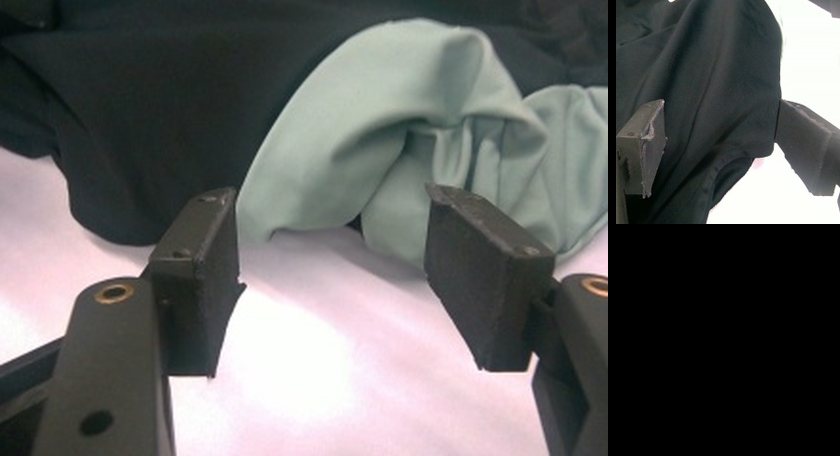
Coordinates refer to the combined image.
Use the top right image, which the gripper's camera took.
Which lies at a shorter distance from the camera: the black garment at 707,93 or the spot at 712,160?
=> the spot at 712,160
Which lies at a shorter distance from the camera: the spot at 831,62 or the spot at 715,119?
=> the spot at 715,119
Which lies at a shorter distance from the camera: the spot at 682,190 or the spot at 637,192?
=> the spot at 637,192
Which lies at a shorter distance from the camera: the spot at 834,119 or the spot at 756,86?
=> the spot at 756,86
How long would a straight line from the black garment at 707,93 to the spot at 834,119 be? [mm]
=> 161 millimeters
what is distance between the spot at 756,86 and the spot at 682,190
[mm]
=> 110 millimeters
